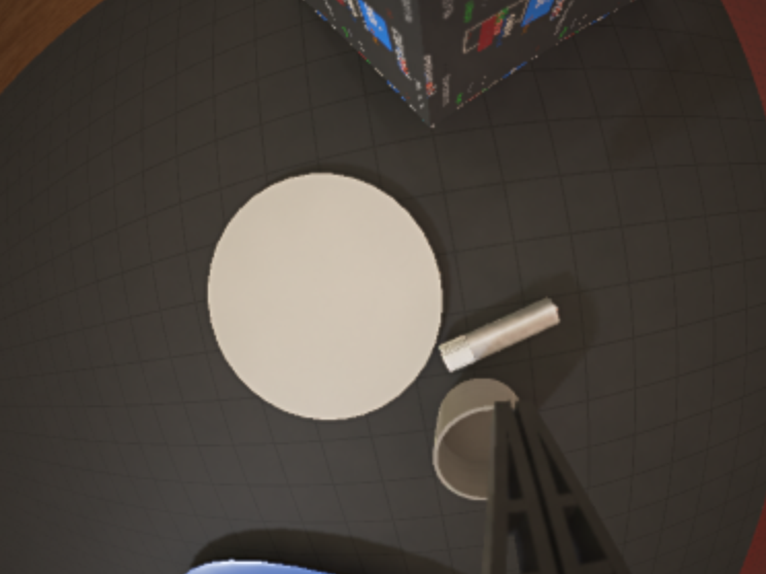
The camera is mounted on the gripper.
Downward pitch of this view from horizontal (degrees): 80
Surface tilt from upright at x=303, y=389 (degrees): 90
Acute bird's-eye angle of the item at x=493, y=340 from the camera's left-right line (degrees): 25
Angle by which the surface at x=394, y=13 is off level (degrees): 90
